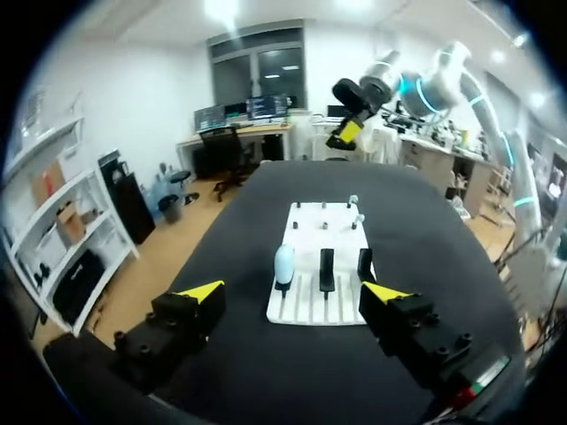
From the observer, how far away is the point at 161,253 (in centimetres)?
138.2

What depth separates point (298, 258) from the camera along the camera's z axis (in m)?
0.304

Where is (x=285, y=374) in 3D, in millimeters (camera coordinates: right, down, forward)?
(-7, 177, 154)

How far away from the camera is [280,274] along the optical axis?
23.8 cm

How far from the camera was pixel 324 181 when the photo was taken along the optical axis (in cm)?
57.6

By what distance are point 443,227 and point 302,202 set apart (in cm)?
36.8

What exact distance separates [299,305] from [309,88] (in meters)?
2.801

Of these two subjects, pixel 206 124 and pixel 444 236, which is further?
pixel 206 124

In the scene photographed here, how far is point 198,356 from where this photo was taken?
16.6 centimetres

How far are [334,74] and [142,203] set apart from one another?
2.898 meters

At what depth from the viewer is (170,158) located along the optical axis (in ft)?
6.849

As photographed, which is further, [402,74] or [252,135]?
[252,135]

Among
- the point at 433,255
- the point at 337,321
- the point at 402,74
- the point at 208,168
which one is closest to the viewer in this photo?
the point at 337,321

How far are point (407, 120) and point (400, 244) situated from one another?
5.450ft

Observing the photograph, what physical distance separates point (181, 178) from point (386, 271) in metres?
2.150

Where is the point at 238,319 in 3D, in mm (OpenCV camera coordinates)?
(-72, 140, 219)

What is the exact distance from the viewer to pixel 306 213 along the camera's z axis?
41.8 cm

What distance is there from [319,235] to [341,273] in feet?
0.327

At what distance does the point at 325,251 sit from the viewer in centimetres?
26.4

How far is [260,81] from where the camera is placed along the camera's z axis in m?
2.341

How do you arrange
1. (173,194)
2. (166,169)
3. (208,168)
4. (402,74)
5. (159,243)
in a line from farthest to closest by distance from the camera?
(208,168) → (166,169) → (173,194) → (159,243) → (402,74)

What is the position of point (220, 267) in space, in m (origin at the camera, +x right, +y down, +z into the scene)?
(-0.125, 0.090, 0.301)

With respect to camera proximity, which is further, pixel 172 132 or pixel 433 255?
pixel 172 132
